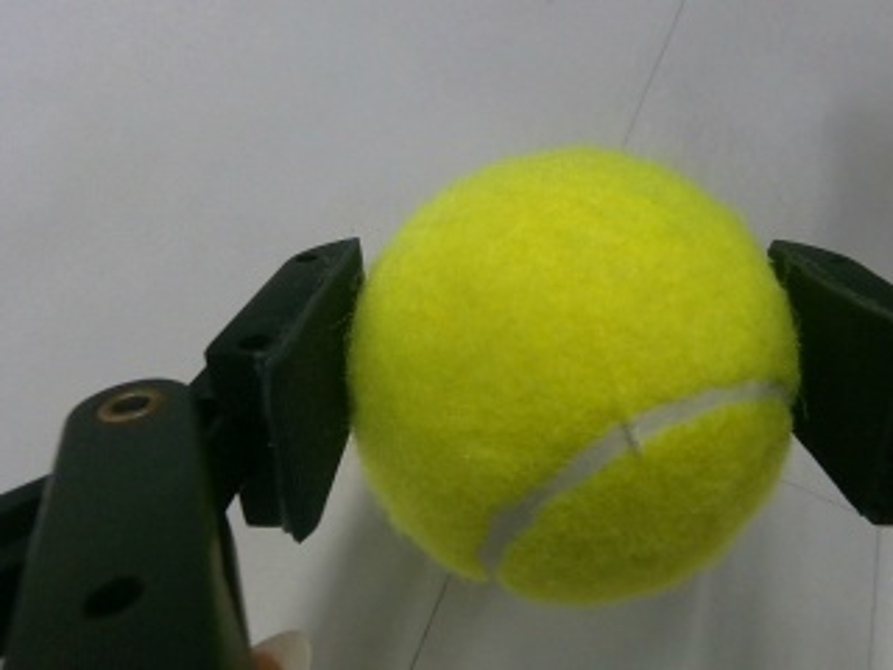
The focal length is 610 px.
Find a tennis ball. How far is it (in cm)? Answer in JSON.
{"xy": [570, 355], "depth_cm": 5.7}
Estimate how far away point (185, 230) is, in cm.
14.6
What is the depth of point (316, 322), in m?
0.081
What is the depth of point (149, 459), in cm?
6.2
